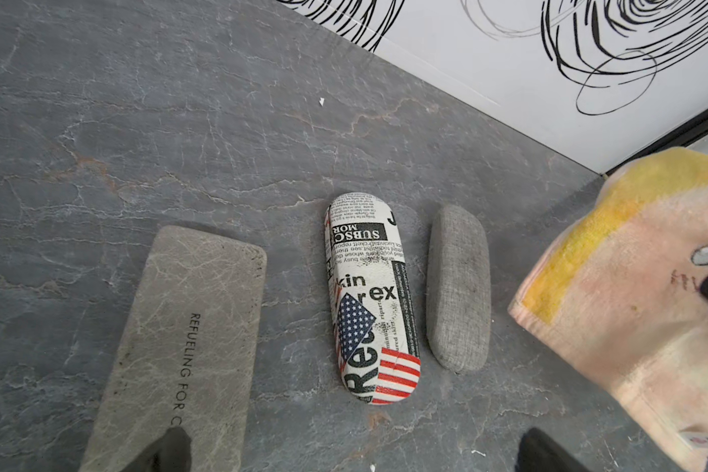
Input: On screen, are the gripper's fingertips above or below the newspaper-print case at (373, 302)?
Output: below
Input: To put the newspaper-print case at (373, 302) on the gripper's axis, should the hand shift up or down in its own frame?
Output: down
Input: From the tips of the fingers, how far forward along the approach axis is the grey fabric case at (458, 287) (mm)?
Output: about 191 mm
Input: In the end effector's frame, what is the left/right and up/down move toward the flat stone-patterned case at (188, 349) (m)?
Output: 0.089 m left; 0.039 m down
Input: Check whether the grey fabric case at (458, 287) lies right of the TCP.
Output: yes
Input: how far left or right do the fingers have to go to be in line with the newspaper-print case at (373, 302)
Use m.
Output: 0.013 m right
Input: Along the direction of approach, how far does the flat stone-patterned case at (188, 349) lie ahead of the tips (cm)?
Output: about 7.6 cm
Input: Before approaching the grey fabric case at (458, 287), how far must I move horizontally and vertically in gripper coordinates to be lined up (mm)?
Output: 91 mm right; 78 mm down
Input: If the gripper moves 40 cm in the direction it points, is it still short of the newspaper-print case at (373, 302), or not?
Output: no
